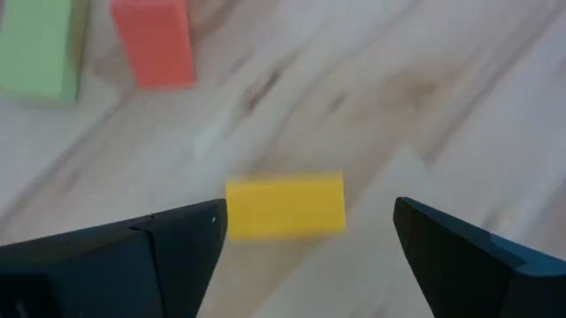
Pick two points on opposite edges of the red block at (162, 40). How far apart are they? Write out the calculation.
True span ≈ 3.1 cm
Edges: (124, 45), (189, 38)
Span in pixels = √((189 − 124)² + (45 − 38)²) = 65 px
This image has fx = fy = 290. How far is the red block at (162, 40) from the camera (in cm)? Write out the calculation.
Depth = focal length × true span ÷ span in pixels = 290 × 3.1 ÷ 65 = 13.8 cm
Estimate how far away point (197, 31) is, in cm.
15.7
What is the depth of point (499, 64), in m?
0.175
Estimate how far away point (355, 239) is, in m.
0.161
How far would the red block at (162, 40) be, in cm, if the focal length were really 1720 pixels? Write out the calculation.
Depth = focal length × true span ÷ span in pixels = 1720 × 3.1 ÷ 65 = 82.0 cm
